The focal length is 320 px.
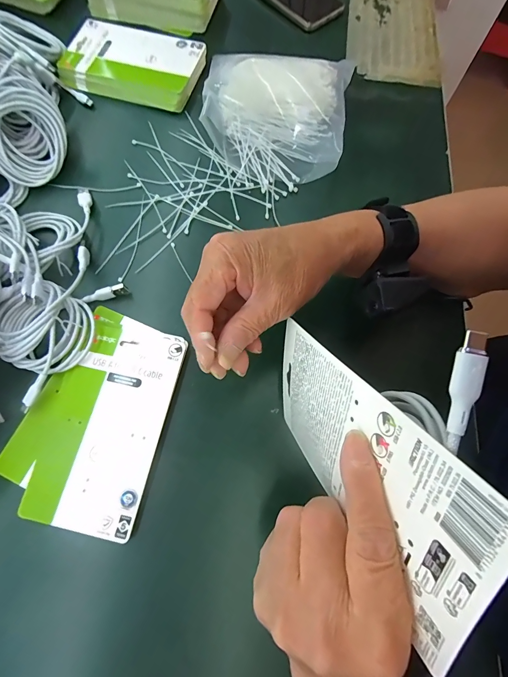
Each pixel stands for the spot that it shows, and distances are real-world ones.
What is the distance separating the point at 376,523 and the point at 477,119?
190.7 centimetres

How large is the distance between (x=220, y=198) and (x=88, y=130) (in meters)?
0.21

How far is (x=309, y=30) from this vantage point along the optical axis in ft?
1.52

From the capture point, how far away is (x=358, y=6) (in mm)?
481

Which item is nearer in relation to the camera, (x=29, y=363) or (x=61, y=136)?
(x=29, y=363)

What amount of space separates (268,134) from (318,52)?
200mm

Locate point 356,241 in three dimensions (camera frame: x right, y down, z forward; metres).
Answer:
(0.078, -0.074, 0.247)

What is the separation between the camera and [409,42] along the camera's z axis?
45.6cm

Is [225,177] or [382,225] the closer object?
[382,225]

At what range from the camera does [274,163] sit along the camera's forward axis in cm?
39.4

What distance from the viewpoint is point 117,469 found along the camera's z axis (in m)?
0.29

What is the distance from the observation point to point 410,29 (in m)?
0.46

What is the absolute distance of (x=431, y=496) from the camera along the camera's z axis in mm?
133

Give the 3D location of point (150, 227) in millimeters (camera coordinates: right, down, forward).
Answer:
(-119, -128, 375)

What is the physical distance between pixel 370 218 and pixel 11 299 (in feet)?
1.16

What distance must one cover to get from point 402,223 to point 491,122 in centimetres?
172.5

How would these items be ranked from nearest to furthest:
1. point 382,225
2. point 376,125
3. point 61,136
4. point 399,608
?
point 399,608
point 382,225
point 61,136
point 376,125

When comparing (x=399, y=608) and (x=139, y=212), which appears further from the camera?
(x=139, y=212)

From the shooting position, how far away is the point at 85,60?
41.8 centimetres

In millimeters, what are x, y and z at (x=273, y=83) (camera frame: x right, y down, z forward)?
(24, -303, 386)

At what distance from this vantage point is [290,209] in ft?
1.28

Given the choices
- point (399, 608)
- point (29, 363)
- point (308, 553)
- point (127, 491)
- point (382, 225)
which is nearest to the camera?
point (399, 608)

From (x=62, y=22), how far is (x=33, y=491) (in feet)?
2.10
